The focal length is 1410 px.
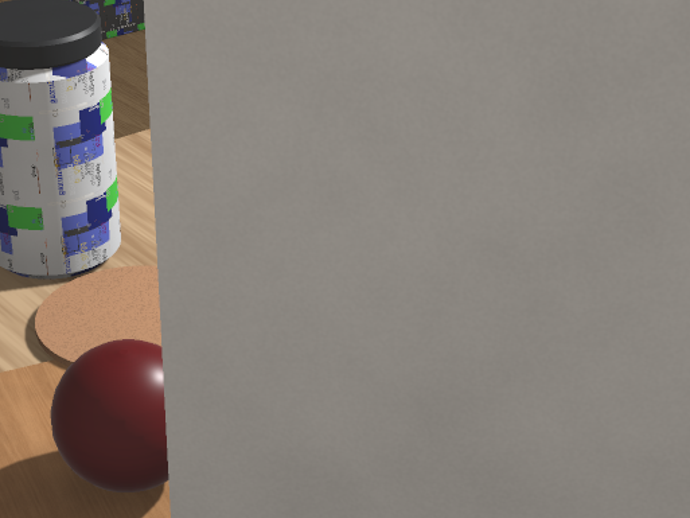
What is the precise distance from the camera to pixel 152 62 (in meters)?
0.215

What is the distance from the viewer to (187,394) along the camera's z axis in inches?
9.65

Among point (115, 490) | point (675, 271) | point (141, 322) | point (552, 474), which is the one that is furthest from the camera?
point (141, 322)

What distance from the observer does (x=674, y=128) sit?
0.673 ft

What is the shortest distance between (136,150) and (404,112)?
0.735 metres

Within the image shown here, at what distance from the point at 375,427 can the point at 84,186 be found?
0.542 m

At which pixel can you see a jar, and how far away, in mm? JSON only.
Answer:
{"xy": [43, 136], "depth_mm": 734}

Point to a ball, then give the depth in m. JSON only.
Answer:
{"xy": [113, 416], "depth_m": 0.582}

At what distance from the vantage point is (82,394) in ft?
1.929

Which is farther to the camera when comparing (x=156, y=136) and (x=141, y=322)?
(x=141, y=322)

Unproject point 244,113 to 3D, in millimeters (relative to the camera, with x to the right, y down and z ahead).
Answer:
(-15, -22, 217)

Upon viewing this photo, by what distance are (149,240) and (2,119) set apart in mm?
129

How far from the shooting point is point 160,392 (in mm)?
590

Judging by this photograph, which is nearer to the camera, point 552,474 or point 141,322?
point 552,474

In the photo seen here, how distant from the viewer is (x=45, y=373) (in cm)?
70.1

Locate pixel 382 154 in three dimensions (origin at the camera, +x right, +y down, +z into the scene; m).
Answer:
(0.006, -0.016, 0.216)

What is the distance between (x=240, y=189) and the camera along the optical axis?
223mm

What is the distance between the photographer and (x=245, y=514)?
25.6cm

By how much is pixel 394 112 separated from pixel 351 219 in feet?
0.066
